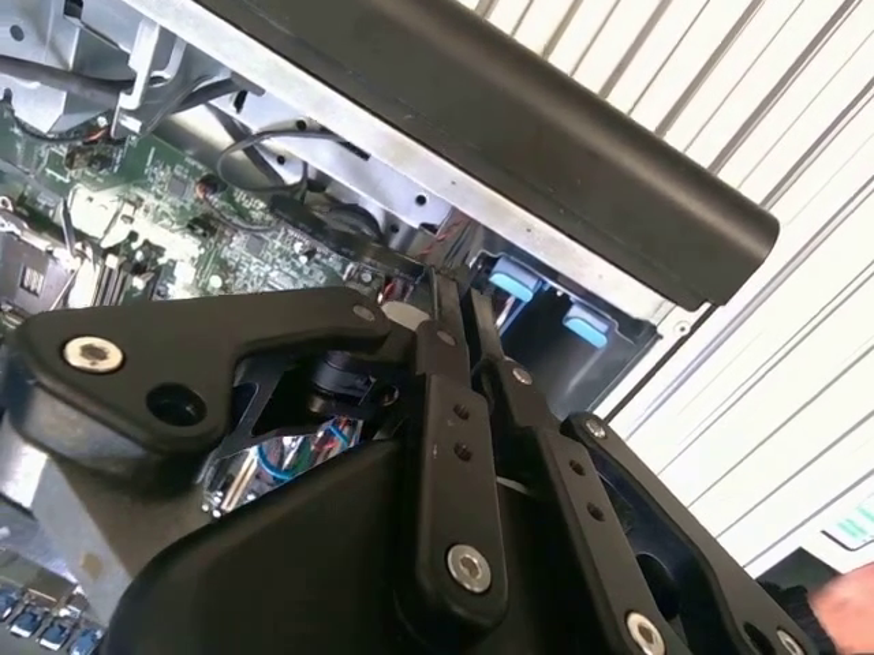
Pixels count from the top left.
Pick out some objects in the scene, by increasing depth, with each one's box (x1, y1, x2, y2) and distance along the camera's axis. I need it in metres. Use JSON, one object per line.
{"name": "blue plastic latch", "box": [489, 257, 541, 303], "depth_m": 0.188}
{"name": "blue plastic latch", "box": [563, 304, 612, 349], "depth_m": 0.190}
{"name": "black cable", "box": [173, 78, 240, 113], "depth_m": 0.217}
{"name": "black cable", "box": [216, 128, 344, 194], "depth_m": 0.237}
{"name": "black cable", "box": [0, 55, 134, 105], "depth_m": 0.247}
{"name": "black cable", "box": [195, 181, 281, 233], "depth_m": 0.323}
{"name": "black cable", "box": [0, 101, 89, 145], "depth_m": 0.329}
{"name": "black cable", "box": [206, 105, 284, 186], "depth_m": 0.329}
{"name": "green circuit board", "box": [0, 116, 384, 297], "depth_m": 0.343}

